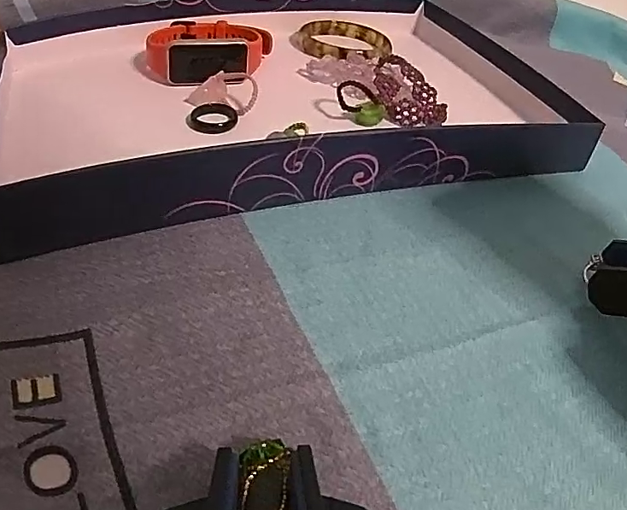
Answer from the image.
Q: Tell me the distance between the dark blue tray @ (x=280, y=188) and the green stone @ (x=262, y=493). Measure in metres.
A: 0.114
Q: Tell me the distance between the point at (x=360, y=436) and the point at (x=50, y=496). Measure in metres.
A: 0.083
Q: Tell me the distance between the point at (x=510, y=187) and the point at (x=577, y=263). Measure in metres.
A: 0.052
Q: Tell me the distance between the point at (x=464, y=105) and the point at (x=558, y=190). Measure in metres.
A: 0.081
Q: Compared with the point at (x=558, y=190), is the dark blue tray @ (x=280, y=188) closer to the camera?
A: yes
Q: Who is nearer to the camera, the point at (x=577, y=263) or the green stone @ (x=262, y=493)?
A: green stone @ (x=262, y=493)
